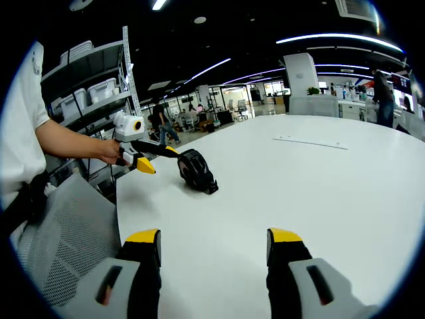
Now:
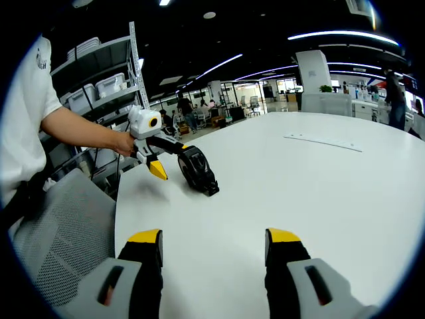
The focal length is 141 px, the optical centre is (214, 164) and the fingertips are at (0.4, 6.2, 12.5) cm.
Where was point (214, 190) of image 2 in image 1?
[214, 188]
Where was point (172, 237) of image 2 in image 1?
[172, 239]
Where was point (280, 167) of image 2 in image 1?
[272, 166]
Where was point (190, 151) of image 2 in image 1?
[190, 154]
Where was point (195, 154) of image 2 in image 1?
[195, 156]
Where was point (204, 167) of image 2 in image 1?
[204, 168]
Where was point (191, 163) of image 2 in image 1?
[192, 164]
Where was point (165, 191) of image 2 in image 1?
[164, 192]
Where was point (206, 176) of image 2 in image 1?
[206, 176]
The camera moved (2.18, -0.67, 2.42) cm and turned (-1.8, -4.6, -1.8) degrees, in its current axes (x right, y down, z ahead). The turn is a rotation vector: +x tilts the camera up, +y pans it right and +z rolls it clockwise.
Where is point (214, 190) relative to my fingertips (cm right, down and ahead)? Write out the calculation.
Match in image 1: (214, 188)
Lens distortion: small
Without the rotation = (214, 188) rotated by (1.8, 4.6, 1.8) degrees = (225, 184)
Parallax in x = 225 − 214 = 11 px
Pixels from centre = 225 − 214 = 11 px
Depth = (focal length × move right − pixels from centre × move ahead) ÷ parallax = (141 × 2.18 − 11 × 2.42) ÷ 11 = (307.38 − 26.62) ÷ 11 = 280.76 ÷ 11 = 25.5 cm
Right of the camera = (x − centre x) × depth ÷ focal length = (214 − 214) × 25.5 ÷ 141 = 0.0 cm
Down from the camera = (y − centre y) × depth ÷ focal length = (190 − 164) × 25.5 ÷ 141 = 4.7 cm
From the fingertips = (right, down, depth) − fingertips = (0.0, 4.7, 25.5) − (0.4, 6.2, 12.5) = (-0.4, -1.5, 13.0) cm
Between the fingers? no
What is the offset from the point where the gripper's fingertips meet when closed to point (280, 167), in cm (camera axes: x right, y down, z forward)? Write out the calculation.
Match in image 1: (272, 166)
Lens distortion: small
Without the rotation = (272, 166) rotated by (1.8, 4.6, 1.8) degrees = (286, 164)
Parallax in x = 286 − 280 = 6 px, too small to triangulate
Depth by eye ≈ 28.8 cm
Right of the camera ≈ 14.5 cm
Down from the camera ≈ 0.7 cm
From the fingertips = (right, down, depth) − fingertips = (14.5, 0.7, 28.8) − (0.4, 6.2, 12.5) = (14.1, -5.5, 16.3) cm
Between the fingers? no
